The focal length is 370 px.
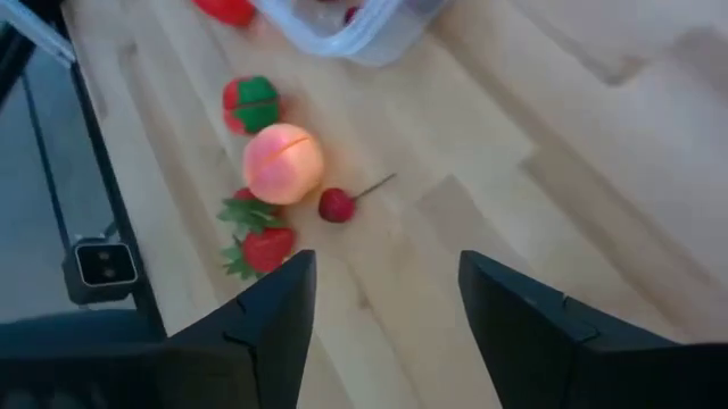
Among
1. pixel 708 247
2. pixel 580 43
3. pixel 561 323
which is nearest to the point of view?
pixel 561 323

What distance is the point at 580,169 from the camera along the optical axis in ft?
0.607

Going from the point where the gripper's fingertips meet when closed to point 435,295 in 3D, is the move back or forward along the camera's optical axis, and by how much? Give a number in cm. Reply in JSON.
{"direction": "forward", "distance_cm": 10.4}

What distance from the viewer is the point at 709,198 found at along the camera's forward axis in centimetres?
16.0

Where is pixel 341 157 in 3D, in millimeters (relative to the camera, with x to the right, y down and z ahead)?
(-14, -31, 255)

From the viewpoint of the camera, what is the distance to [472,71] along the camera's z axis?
0.218 meters

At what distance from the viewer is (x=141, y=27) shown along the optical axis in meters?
0.398

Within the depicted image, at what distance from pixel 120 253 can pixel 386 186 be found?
0.262 metres

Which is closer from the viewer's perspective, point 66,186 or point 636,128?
point 636,128

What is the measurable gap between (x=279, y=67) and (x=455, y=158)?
16.3cm

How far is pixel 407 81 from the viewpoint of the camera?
0.237 metres

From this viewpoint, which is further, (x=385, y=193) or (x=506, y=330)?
(x=385, y=193)

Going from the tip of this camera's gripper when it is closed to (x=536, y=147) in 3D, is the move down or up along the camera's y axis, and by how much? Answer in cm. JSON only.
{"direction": "up", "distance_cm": 4.8}

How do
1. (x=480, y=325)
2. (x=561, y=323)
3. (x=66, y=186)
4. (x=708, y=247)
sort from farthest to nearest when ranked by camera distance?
(x=66, y=186) → (x=708, y=247) → (x=480, y=325) → (x=561, y=323)

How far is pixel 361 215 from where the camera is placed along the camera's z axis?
0.796ft

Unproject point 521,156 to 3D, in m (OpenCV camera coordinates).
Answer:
(0.086, -0.025, 0.199)

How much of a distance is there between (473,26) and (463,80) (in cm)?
3.3

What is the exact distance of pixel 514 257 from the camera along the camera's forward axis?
19.5cm

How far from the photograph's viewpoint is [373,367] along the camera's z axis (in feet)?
0.742

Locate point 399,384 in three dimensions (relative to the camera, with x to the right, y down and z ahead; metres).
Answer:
(0.023, 0.107, 0.217)

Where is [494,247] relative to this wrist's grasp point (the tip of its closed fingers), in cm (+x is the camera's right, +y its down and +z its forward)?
(6.2, 0.6, 9.2)

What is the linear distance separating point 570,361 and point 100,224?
1.465 ft

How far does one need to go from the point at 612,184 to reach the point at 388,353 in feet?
0.499

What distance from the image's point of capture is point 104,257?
32.3 centimetres

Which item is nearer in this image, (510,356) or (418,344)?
(510,356)

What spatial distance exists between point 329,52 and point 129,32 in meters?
0.352

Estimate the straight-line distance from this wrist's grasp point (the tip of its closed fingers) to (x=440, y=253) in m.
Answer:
0.111
